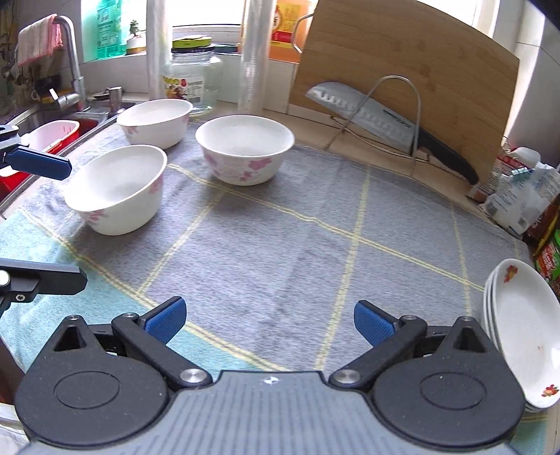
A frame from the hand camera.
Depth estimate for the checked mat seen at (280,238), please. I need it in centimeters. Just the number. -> 24.9
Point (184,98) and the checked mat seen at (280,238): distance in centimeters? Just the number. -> 32.9
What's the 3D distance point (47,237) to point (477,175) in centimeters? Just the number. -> 57.3
